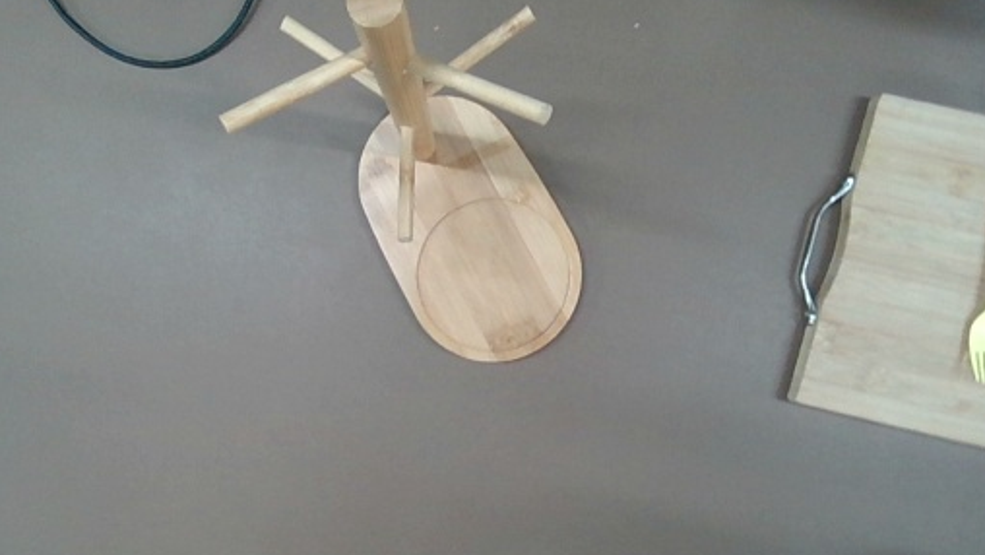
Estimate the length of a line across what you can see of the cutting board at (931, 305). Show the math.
Physical span ≈ 23.7 cm
Opposite edges: (904, 427), (975, 115)
Span in pixels = √((975 - 904)² + (427 - 115)²) = 320 px
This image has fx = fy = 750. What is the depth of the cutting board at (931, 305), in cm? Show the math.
Depth = focal length × physical span / span in pixels = 750 × 23.7 / 320 = 55.5 cm
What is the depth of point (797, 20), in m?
0.573
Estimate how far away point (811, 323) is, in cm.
57.5
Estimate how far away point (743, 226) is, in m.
0.586
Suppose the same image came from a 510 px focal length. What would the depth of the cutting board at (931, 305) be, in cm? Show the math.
Depth = focal length × physical span / span in pixels = 510 × 23.7 / 320 = 37.8 cm
